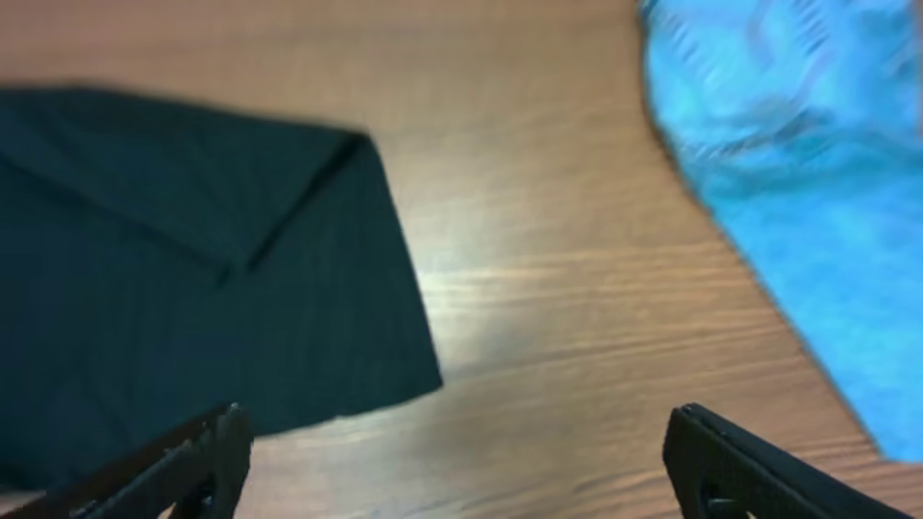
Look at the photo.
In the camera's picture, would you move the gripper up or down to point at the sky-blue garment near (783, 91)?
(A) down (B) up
B
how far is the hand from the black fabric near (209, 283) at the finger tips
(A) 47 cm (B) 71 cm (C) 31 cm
C
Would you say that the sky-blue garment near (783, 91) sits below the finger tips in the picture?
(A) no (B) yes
A
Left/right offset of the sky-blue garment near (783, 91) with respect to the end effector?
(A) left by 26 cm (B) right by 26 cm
B
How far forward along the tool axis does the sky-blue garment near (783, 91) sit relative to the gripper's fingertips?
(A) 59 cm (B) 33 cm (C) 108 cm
B
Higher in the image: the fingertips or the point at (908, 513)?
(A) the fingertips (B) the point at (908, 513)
A
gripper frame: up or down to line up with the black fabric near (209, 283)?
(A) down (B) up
A
